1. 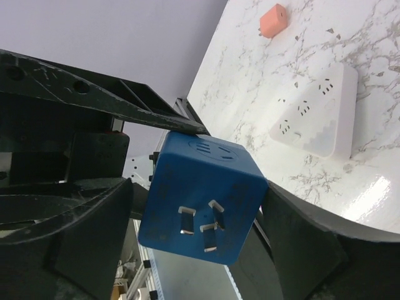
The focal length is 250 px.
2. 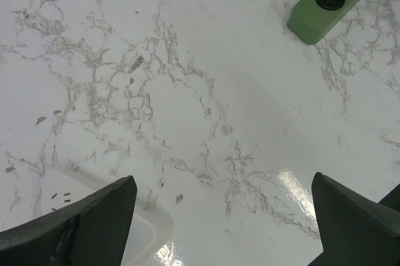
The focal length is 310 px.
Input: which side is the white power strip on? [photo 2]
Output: Left.
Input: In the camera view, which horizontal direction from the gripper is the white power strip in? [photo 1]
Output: Right.
